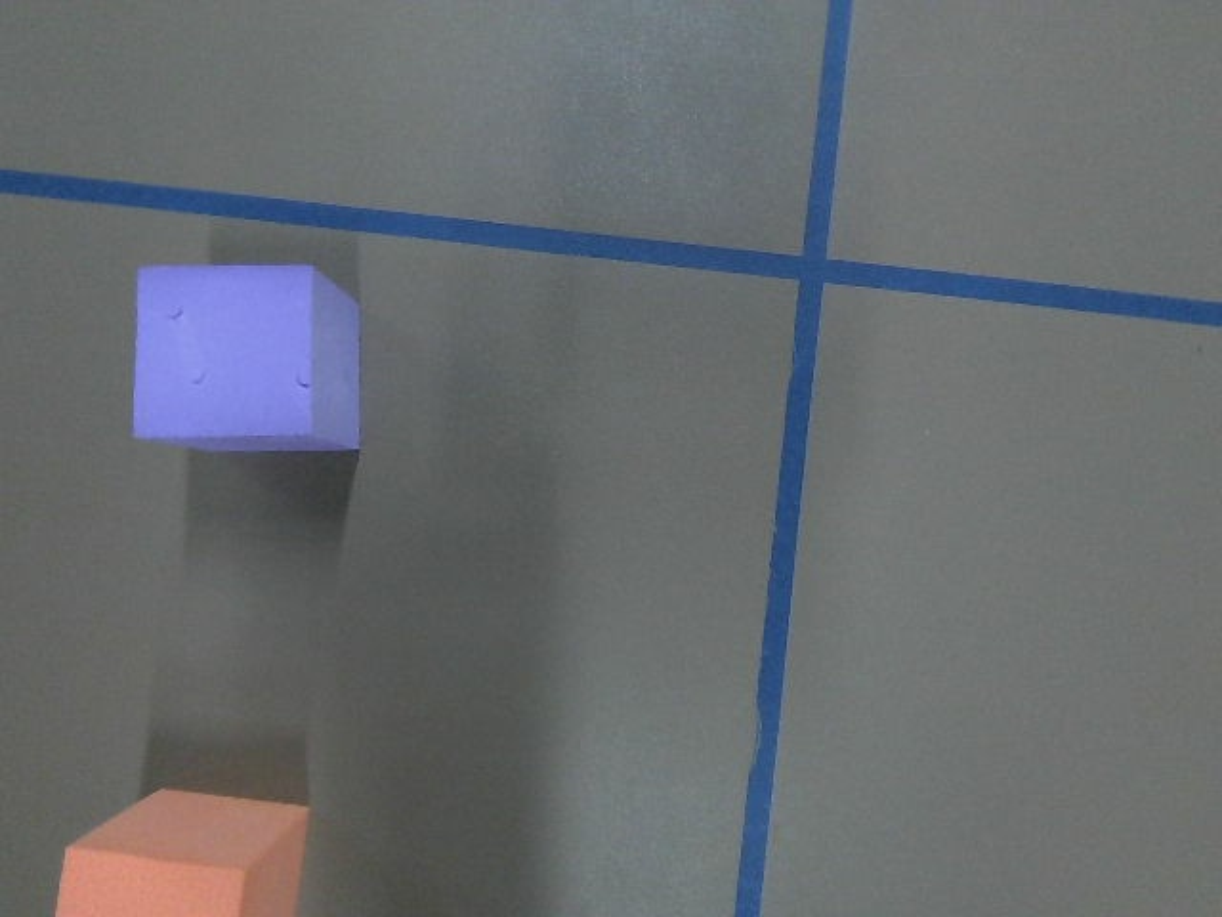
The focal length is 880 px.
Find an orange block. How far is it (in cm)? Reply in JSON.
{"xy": [184, 854], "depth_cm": 29.7}
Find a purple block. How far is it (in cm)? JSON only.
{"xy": [249, 348], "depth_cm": 30.5}
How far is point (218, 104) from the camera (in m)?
0.372
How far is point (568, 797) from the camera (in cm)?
35.7
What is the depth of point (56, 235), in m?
0.368
